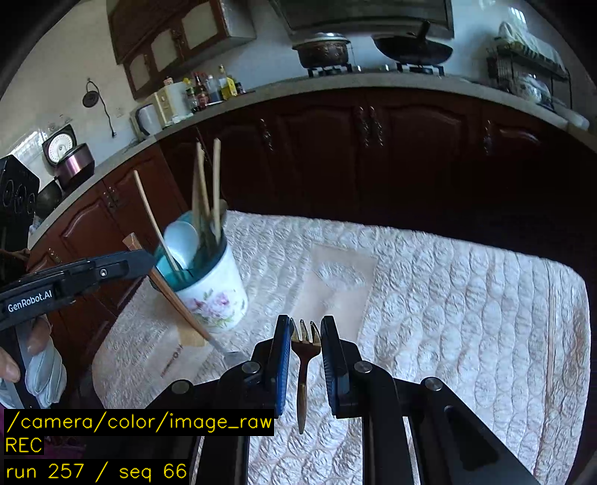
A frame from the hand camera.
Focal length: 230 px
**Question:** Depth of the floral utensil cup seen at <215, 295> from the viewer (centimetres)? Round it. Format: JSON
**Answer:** {"value_cm": 26}

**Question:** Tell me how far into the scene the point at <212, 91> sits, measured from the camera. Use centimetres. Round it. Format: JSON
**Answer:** {"value_cm": 100}

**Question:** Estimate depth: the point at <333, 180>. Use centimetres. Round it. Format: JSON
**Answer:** {"value_cm": 87}

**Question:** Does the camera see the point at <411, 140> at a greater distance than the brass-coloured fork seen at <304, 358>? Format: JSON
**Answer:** {"value": true}

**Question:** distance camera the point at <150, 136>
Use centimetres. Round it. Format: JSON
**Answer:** {"value_cm": 99}

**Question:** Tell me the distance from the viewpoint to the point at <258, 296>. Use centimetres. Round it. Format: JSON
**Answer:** {"value_cm": 34}

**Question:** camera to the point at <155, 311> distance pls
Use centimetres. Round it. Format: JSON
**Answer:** {"value_cm": 36}

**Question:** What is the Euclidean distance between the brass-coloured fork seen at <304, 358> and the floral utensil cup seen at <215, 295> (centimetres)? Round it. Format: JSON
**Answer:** {"value_cm": 18}

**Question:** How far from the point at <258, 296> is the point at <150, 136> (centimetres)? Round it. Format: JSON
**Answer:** {"value_cm": 130}

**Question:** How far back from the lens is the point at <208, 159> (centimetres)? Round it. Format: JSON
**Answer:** {"value_cm": 101}

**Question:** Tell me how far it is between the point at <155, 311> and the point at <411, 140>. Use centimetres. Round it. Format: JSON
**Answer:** {"value_cm": 85}

